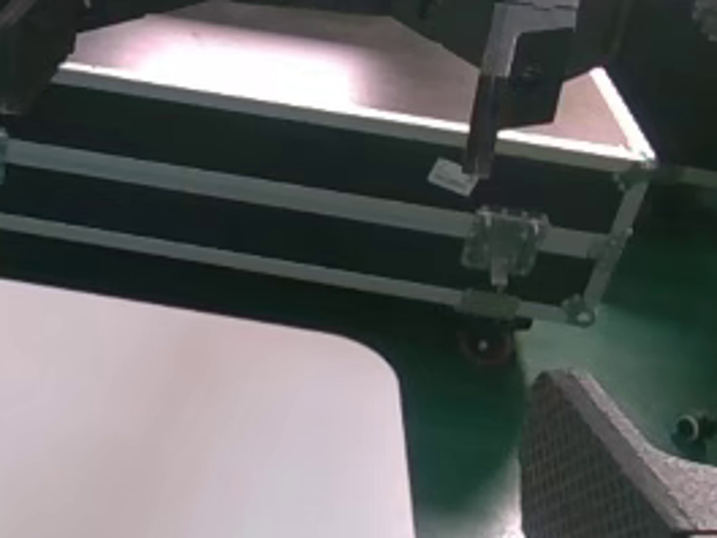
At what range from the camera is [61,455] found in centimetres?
69.3

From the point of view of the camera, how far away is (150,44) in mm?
2038

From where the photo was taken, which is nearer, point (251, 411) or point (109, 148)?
point (251, 411)

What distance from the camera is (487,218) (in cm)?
197.5

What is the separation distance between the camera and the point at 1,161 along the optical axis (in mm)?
1936

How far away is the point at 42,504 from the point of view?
2.138 ft

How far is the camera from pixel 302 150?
6.474ft

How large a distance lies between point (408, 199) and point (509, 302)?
24.1cm

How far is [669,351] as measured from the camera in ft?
8.074

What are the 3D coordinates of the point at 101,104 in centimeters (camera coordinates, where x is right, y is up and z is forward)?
(-41.9, 27.1, 192.0)

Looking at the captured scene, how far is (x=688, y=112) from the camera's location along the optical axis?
2.939 metres

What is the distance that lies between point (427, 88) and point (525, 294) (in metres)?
0.379

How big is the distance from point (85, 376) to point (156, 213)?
1.275m

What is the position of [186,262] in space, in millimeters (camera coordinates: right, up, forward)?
(-329, 13, 2248)

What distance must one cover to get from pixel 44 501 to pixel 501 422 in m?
1.555

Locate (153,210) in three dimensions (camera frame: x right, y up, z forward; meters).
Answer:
(-0.352, 0.101, 2.020)

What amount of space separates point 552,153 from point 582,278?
22.7cm

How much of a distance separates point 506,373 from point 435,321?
0.608 ft

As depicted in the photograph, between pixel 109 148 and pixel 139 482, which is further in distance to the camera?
pixel 109 148

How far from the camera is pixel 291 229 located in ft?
6.699
